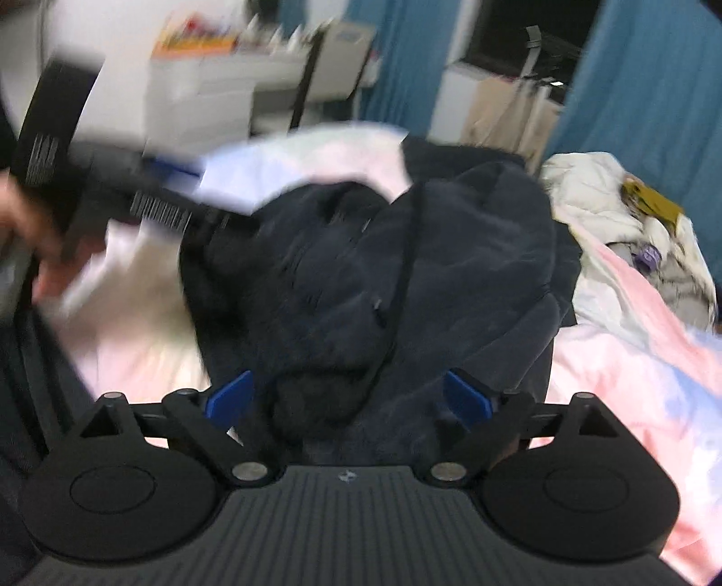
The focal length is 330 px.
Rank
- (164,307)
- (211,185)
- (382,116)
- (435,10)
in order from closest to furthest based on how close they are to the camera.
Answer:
1. (164,307)
2. (211,185)
3. (435,10)
4. (382,116)

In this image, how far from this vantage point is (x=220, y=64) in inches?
38.04

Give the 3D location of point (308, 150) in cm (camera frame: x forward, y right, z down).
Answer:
(53.1, -6.8, -23.9)

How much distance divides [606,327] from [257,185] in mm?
549

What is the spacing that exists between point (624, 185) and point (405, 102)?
125.0cm

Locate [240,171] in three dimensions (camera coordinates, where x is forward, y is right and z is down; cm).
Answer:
(45.4, -15.9, -17.7)

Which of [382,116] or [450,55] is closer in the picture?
[450,55]

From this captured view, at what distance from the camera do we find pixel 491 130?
1.40 m

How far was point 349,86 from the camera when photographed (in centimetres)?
131.2

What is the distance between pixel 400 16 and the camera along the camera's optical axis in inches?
54.93

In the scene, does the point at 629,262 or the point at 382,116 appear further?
the point at 382,116

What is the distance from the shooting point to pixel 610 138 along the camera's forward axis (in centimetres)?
107.1

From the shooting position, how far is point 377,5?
4.676 ft

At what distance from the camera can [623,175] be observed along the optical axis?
40.46 inches

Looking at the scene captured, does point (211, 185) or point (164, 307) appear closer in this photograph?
point (164, 307)

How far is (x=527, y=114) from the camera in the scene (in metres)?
1.19

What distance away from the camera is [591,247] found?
1.627ft

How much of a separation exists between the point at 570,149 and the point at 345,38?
3.682 feet

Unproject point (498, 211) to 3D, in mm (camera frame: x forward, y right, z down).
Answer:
(370, 180, -98)

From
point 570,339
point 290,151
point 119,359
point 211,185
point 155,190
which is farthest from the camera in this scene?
point 290,151

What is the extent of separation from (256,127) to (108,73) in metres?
0.76

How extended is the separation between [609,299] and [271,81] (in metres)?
1.39

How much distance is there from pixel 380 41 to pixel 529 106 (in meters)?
0.97
